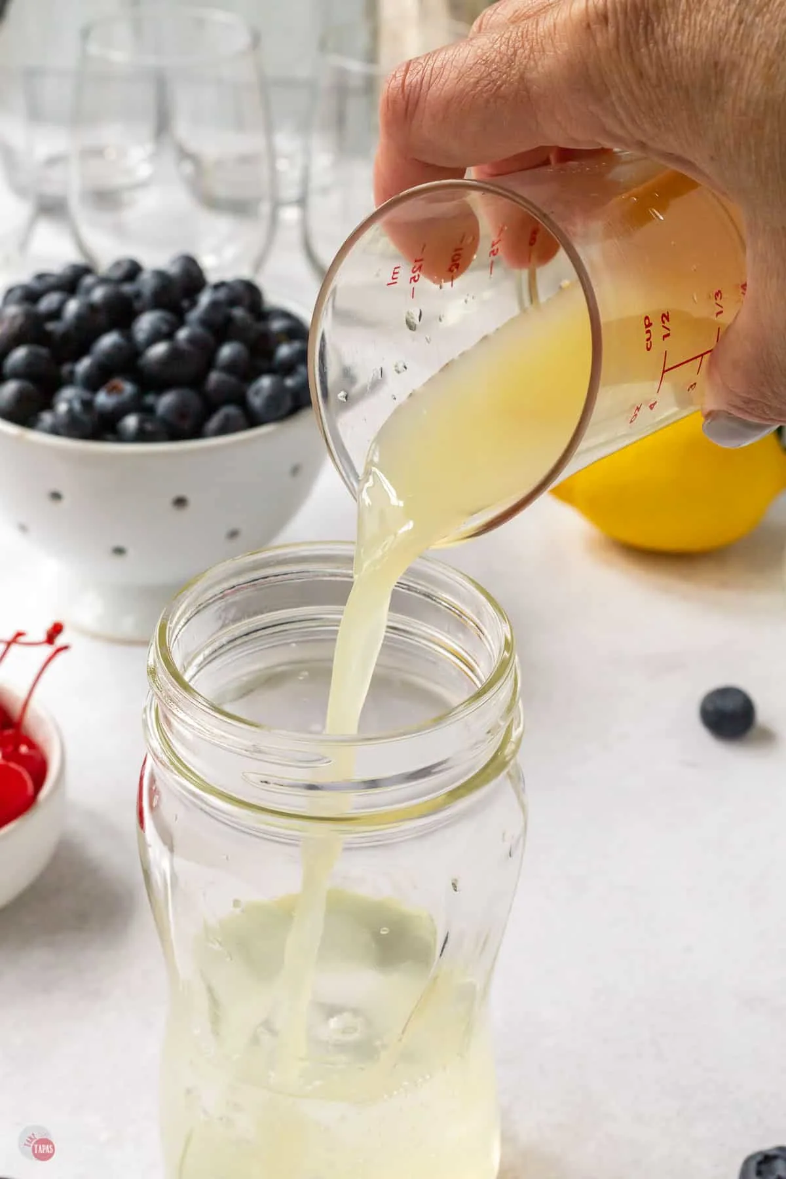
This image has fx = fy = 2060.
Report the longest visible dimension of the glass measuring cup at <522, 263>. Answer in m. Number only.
0.091
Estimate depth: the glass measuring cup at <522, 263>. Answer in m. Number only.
0.429
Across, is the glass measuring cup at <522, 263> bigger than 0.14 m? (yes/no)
no
